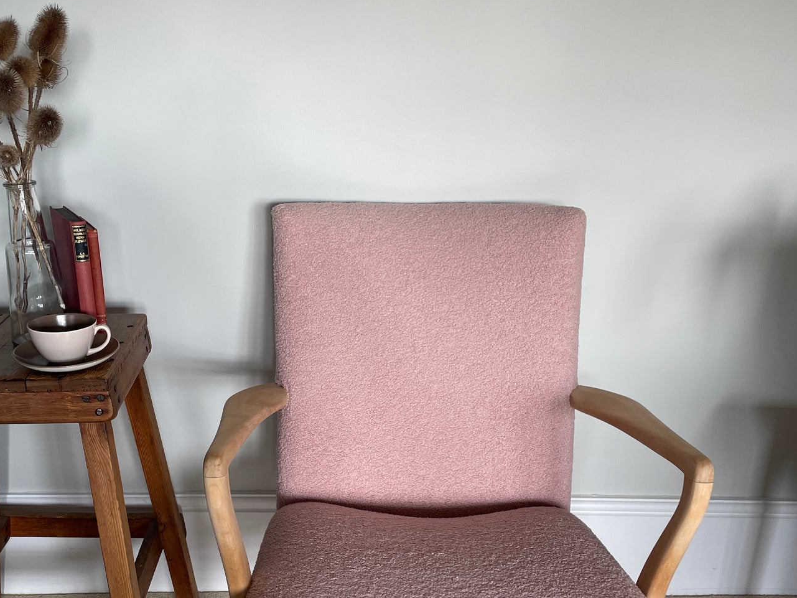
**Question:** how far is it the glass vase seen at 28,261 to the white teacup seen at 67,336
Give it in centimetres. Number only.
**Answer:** 14.8

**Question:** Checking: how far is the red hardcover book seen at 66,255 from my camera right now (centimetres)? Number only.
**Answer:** 173.5

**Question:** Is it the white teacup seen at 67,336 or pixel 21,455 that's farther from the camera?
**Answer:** pixel 21,455

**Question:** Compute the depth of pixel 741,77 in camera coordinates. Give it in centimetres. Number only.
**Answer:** 183.0

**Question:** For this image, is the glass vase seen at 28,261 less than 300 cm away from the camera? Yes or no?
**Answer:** Yes.

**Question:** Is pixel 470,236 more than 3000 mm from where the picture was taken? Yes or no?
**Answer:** No.

